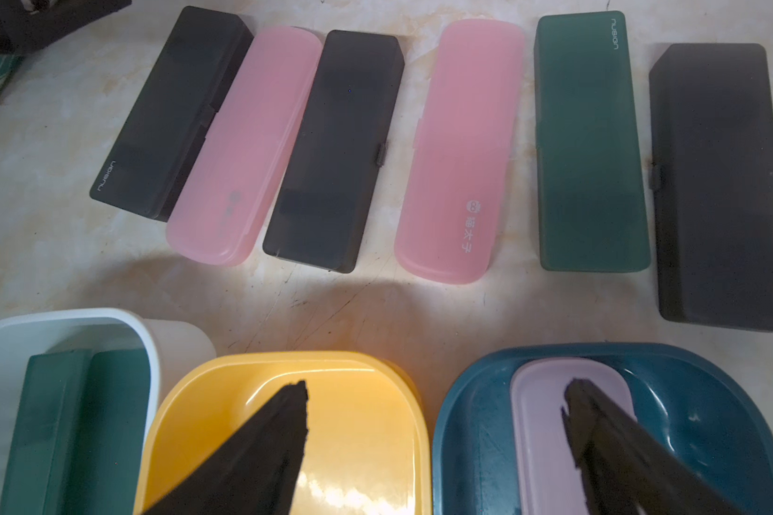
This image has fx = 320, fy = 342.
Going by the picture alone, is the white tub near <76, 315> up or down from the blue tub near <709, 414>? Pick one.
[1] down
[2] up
2
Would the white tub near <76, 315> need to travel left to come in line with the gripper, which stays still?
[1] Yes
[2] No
2
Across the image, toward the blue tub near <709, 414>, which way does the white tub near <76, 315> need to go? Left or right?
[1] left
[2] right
2
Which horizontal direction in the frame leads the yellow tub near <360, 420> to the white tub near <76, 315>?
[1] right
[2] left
2
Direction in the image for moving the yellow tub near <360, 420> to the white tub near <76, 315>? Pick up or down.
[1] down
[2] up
2
